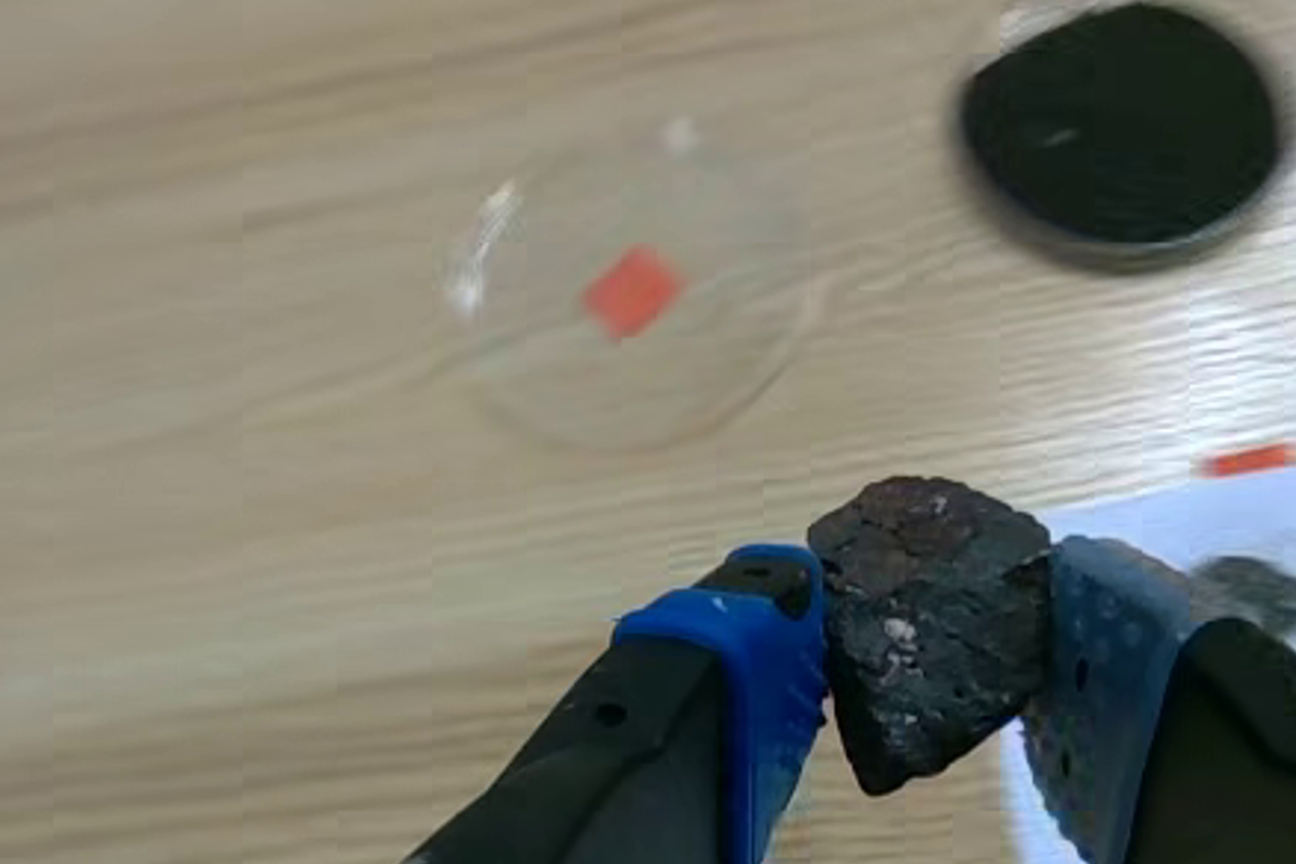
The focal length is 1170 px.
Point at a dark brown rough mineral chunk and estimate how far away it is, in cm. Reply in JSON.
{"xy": [933, 566], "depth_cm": 12.6}
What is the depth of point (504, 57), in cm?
32.2
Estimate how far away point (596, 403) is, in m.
0.28
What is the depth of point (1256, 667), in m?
0.10
